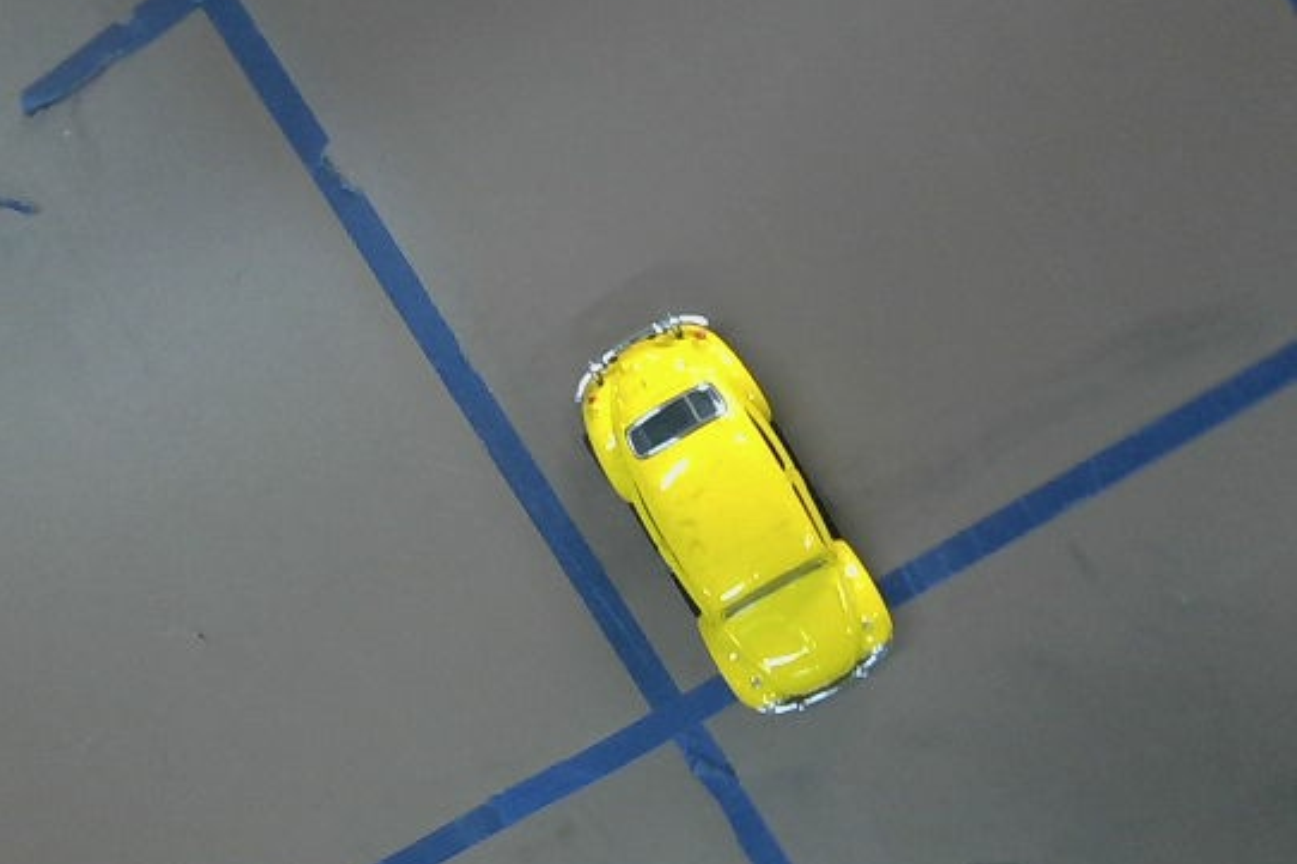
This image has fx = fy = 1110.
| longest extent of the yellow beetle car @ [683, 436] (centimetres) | 11 |
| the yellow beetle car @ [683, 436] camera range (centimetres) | 28 |
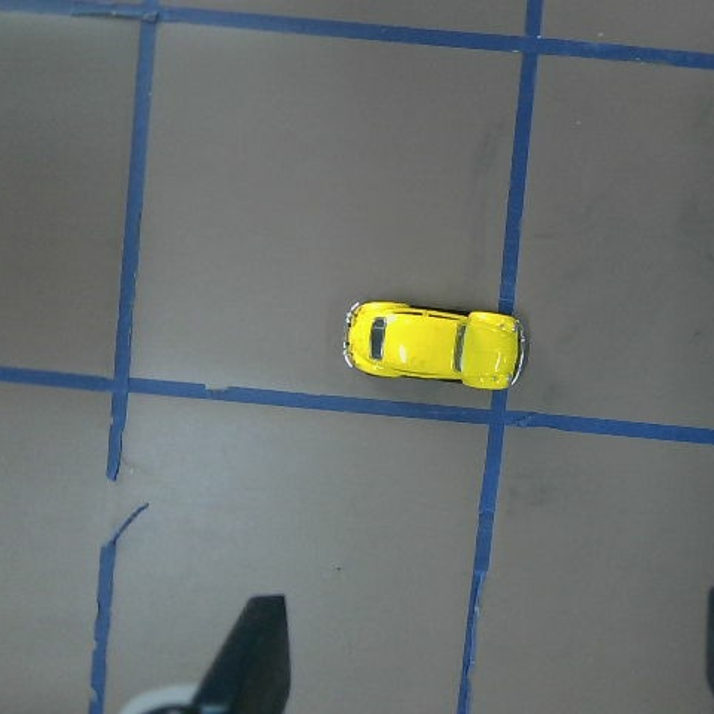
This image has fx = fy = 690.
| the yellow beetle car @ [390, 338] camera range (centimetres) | 41 |
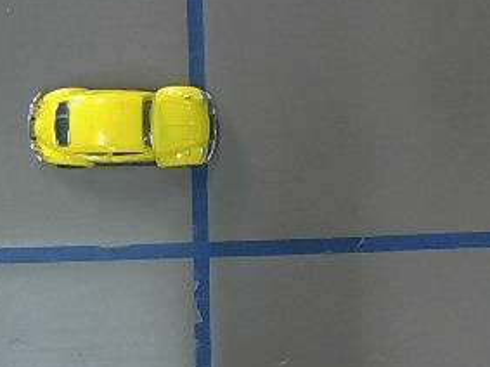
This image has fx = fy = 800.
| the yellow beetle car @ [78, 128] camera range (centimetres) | 47 |
